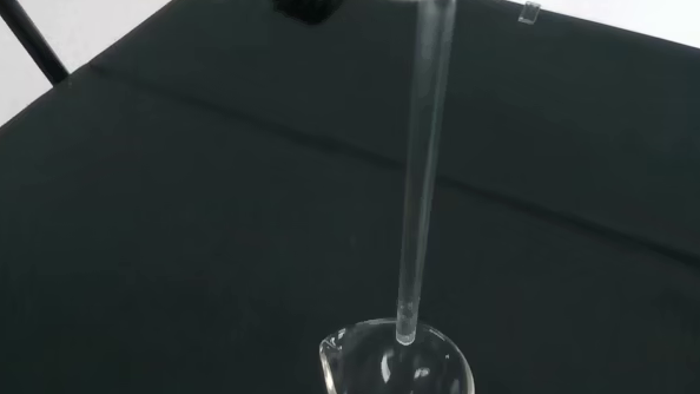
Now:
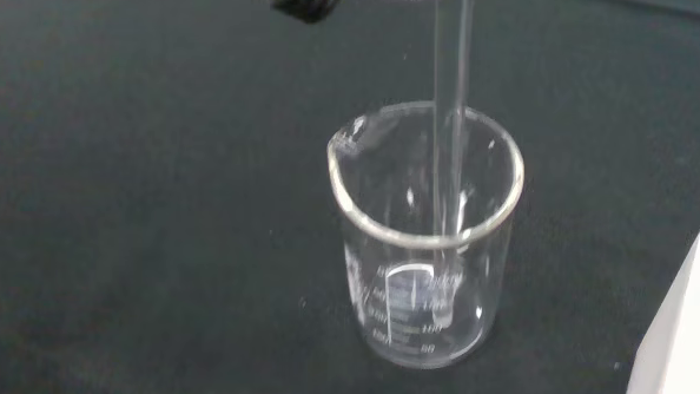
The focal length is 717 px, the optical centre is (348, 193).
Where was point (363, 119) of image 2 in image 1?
[345, 330]
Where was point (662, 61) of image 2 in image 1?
[558, 261]
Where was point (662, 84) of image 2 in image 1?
[559, 281]
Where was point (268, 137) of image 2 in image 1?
[235, 310]
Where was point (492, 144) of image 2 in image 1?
[447, 356]
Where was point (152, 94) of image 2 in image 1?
[127, 262]
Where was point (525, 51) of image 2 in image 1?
[450, 242]
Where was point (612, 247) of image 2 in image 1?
out of view
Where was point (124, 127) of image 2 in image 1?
[102, 294]
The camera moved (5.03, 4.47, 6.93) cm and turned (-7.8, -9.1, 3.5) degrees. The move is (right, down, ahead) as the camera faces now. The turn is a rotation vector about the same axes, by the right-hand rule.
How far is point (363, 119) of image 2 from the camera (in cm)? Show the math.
Match in image 1: (345, 330)
Lens distortion: small
Without the rotation = (345, 330) rotated by (7.8, 9.1, -3.5) degrees = (464, 228)
Shift in y = 228 − 119 = 109 px
Pixels from centre = 228 − 193 = 35 px
Depth = (focal length × move down − pixels from centre × move ahead) / shift = (717 × 4.47 − 35 × 6.93) / 109 = (3204.99 − 242.55) / 109 = 2962.44 / 109 = 27.2 cm
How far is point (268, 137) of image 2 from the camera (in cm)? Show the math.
Match in image 1: (235, 310)
Lens distortion: small
Without the rotation = (235, 310) rotated by (7.8, 9.1, -3.5) degrees = (355, 214)
Shift in x = 355 − 268 = 87 px
Pixels from centre = 355 − 348 = 7 px
Depth = (focal length × move right − pixels from centre × move ahead) / shift = (717 × 5.03 − 7 × 6.93) / 87 = (3606.51 − 48.51) / 87 = 3558 / 87 = 40.9 cm
